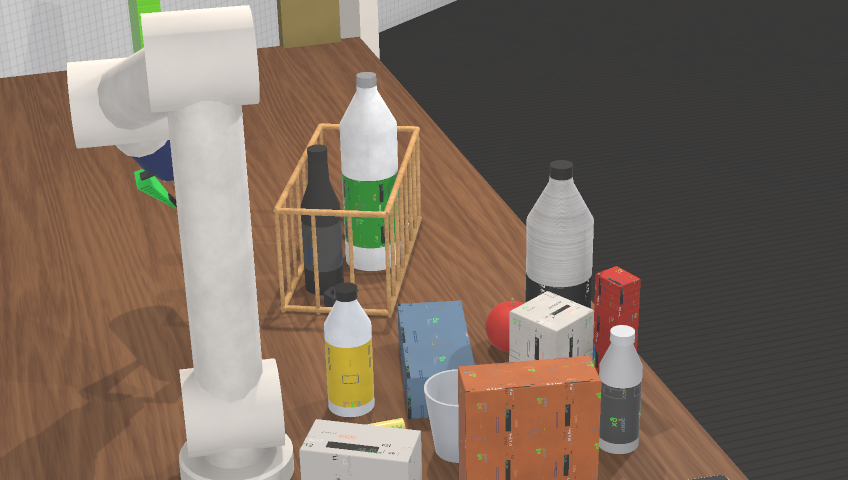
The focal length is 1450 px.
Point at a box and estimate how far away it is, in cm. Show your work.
Location: (430, 347)
Edges: (401, 362), (471, 353)
Size in pixels = √((471 − 401)² + (362 − 353)²) = 71 px
True size ≈ 9.5 cm
Depth = focal length × true size ÷ size in pixels = 1450 × 9.5 ÷ 71 = 194.0 cm
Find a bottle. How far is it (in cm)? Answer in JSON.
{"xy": [368, 171], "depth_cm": 222.1}
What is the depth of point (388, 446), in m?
1.715
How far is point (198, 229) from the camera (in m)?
1.619
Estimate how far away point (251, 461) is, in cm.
176.3
